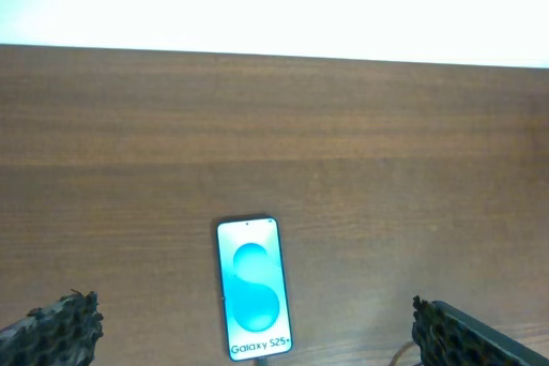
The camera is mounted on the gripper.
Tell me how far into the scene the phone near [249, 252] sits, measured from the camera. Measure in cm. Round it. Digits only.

41

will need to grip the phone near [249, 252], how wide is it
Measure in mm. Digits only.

74

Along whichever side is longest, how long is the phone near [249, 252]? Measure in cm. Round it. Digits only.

16

